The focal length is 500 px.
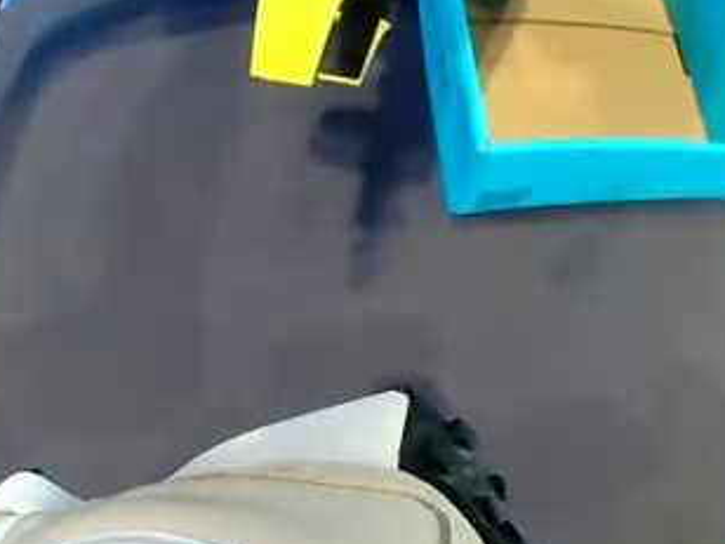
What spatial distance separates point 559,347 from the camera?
408mm

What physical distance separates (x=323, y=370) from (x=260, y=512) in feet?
1.127

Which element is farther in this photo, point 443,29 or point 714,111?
point 714,111

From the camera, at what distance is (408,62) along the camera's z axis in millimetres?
473

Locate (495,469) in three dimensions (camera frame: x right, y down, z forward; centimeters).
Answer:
(11.2, 17.0, 39.2)

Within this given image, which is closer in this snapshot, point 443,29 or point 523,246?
point 443,29

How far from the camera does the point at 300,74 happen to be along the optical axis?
0.155 meters

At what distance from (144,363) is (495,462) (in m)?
0.338

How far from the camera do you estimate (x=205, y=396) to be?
16.66 inches

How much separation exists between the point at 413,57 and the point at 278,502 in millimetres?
471

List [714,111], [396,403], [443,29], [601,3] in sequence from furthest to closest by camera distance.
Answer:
[601,3], [714,111], [443,29], [396,403]

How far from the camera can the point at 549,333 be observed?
0.411 m

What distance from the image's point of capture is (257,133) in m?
0.468

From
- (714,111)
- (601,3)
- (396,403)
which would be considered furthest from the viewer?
(601,3)

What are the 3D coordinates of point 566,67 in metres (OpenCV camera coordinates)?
(0.188, -0.224, 0.458)

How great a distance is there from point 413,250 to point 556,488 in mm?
249

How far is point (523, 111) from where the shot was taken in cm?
45.0

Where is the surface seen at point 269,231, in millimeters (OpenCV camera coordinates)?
(-85, -38, 447)

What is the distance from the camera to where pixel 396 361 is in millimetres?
417

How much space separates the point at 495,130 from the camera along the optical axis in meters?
0.448

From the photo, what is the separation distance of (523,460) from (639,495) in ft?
0.411

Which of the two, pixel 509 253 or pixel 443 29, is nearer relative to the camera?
pixel 443 29

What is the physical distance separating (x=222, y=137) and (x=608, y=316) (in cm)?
40.9
